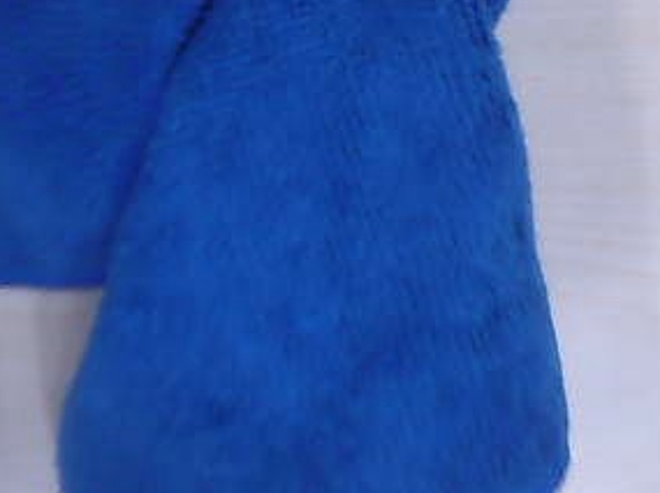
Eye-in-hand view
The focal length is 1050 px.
Less than 32 centimetres from the camera: is that where the spot at (443, 177) is?
Answer: yes
What is the distance between the camera and the spot at (427, 281)?
Answer: 18.7 centimetres
I'm checking: the spot at (119, 232) further than 10 centimetres from the camera?
Answer: yes
Distance, the spot at (119, 232) to the spot at (255, 126)?
Answer: 3.2 centimetres
How distant is the spot at (339, 302) from the spot at (286, 401)?
Answer: 2.2 centimetres
The spot at (286, 401) closer than 10 centimetres to the lens?
Answer: no
Along the viewing direction, how far away is the spot at (339, 302)?
Answer: 18.6 centimetres
